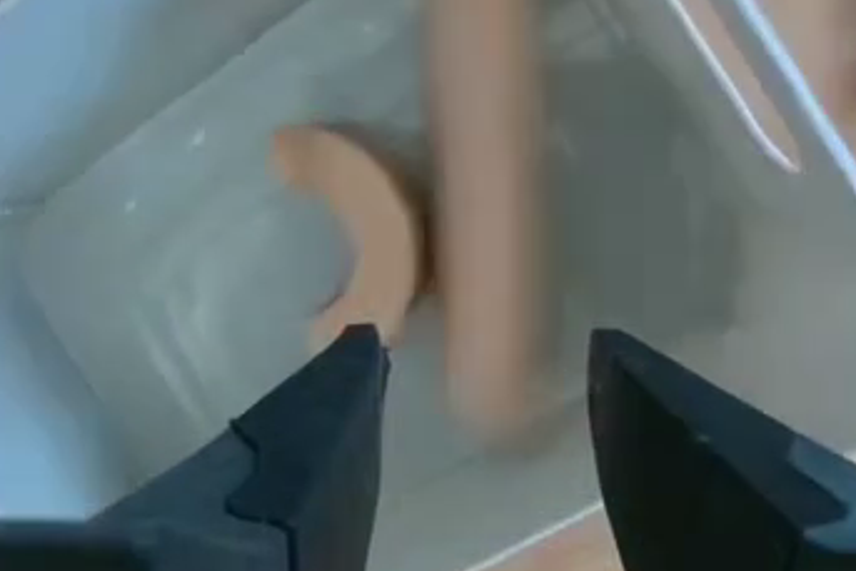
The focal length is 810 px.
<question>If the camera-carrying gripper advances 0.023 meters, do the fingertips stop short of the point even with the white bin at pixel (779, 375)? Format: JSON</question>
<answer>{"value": true}</answer>
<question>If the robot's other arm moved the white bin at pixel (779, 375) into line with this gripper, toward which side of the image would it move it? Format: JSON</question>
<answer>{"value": "left"}</answer>
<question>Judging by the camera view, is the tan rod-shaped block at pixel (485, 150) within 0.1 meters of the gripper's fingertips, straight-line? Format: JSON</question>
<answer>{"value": true}</answer>
